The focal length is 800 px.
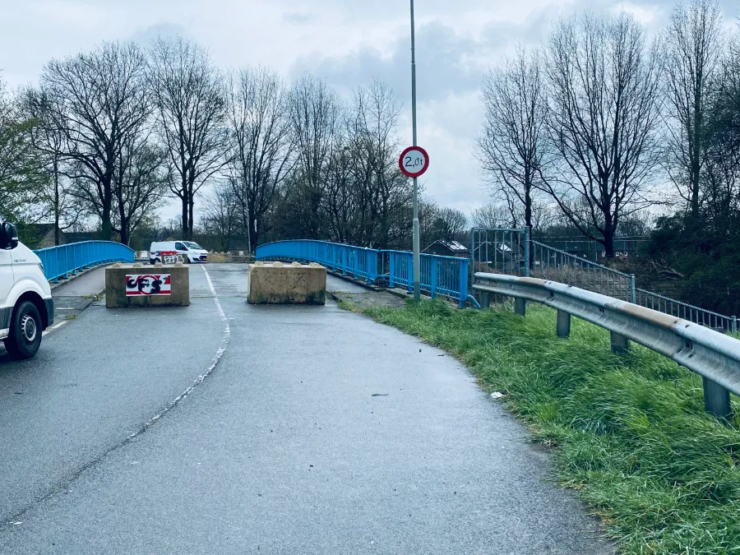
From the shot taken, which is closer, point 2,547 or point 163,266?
point 2,547

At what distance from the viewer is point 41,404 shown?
6.77m

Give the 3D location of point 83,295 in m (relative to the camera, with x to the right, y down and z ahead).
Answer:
(-6.40, 0.40, 17.68)

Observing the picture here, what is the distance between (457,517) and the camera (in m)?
4.21

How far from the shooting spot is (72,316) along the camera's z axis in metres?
13.9

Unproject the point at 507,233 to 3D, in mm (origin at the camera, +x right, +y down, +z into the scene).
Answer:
(2810, -908, 16468)

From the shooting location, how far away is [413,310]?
47.5ft

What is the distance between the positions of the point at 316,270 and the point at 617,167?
90.9 feet

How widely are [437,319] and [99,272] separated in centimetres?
1773

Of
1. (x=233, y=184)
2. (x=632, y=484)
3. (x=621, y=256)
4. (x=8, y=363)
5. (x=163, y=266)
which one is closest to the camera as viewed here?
(x=632, y=484)

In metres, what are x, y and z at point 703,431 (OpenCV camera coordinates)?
(2.04, 0.94, 4.97)

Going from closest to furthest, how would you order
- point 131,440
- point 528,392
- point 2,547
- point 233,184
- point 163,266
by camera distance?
point 2,547, point 131,440, point 528,392, point 163,266, point 233,184

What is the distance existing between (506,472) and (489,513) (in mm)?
773

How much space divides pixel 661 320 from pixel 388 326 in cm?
736

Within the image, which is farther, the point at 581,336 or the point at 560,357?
the point at 581,336

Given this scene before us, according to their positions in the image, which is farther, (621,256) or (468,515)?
(621,256)

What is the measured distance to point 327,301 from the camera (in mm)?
17603

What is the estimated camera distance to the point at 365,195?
41642 millimetres

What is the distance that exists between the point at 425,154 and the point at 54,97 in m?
36.0

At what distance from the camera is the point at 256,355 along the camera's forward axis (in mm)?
9614

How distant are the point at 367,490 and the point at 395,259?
1477 centimetres

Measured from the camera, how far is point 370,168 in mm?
41088

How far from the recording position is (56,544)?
148 inches
